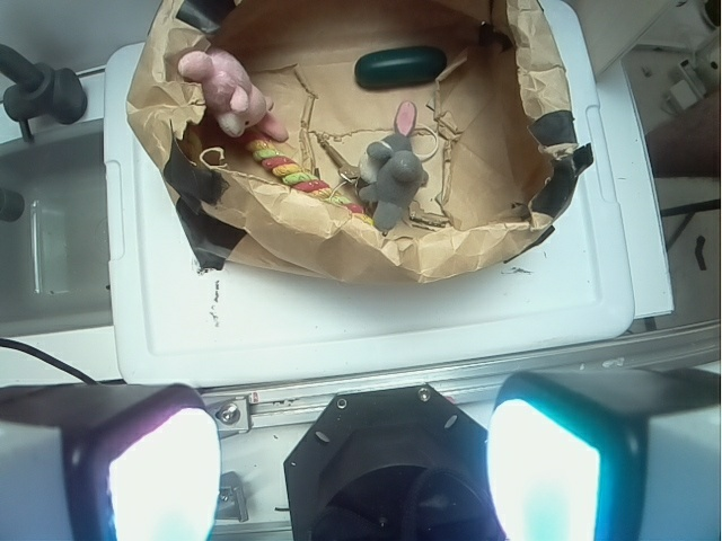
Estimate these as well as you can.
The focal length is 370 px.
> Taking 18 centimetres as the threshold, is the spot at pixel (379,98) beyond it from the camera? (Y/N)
Y
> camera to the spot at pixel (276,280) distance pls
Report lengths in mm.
309 millimetres
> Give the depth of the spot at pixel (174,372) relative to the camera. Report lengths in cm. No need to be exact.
30 centimetres
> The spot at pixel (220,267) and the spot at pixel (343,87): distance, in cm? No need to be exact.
18 centimetres
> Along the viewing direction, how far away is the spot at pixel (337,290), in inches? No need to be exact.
12 inches
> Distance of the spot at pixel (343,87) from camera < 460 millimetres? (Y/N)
Y
